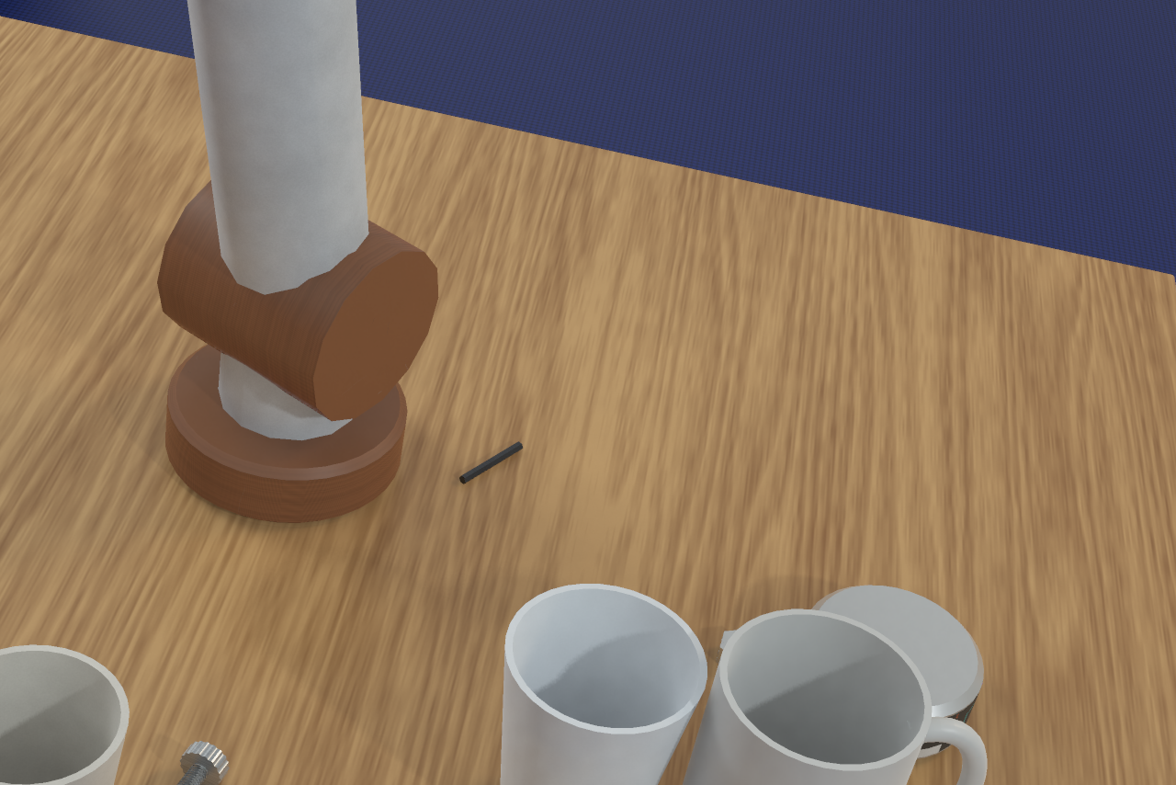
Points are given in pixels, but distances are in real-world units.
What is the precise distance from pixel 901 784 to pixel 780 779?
5.3cm

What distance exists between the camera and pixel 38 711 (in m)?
0.77

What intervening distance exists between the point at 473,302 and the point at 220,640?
0.30m

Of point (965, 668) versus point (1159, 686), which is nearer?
point (965, 668)

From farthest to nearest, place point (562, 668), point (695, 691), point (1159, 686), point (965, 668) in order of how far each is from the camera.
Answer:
point (1159, 686) > point (965, 668) > point (562, 668) > point (695, 691)

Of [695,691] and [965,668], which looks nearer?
[695,691]

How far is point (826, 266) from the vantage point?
47.83 inches

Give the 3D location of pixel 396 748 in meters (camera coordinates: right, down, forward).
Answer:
(-0.083, 0.154, 0.857)

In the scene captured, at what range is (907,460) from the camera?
1077mm

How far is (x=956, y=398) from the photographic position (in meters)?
1.13

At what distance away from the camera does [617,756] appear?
0.76 m

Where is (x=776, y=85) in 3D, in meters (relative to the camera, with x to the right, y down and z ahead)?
(0.303, -0.493, 3.180)

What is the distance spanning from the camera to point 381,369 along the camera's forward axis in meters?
0.94

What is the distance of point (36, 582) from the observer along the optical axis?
2.945 ft

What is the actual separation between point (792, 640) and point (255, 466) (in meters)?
0.28

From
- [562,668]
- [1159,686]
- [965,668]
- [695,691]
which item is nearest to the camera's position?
[695,691]

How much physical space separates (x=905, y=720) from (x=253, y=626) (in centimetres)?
30.0

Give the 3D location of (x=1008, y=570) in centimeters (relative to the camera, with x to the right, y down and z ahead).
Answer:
(21.6, 9.1, 101.9)

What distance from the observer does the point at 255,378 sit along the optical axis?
0.93m

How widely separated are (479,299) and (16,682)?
429mm

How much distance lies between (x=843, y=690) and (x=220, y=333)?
0.33 m

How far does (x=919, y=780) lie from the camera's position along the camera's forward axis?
35.21 inches
